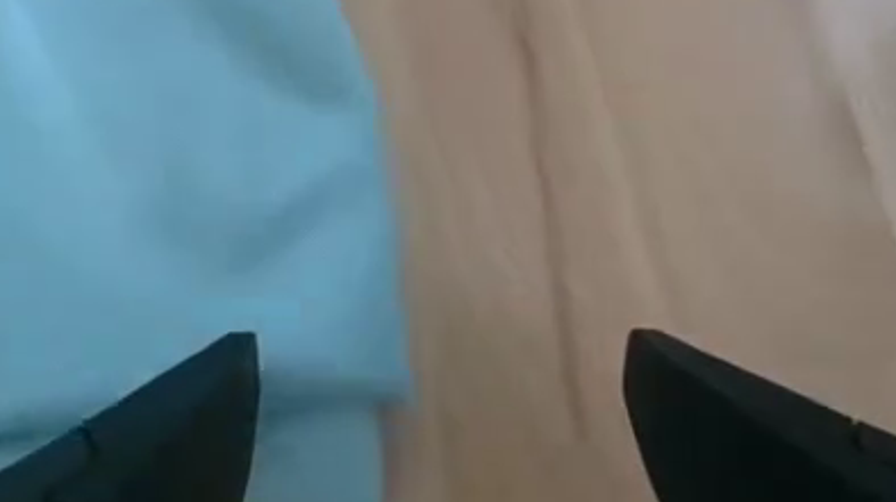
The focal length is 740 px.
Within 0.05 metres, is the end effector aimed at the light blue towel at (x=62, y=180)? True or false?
false

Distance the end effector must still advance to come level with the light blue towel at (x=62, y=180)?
3 centimetres

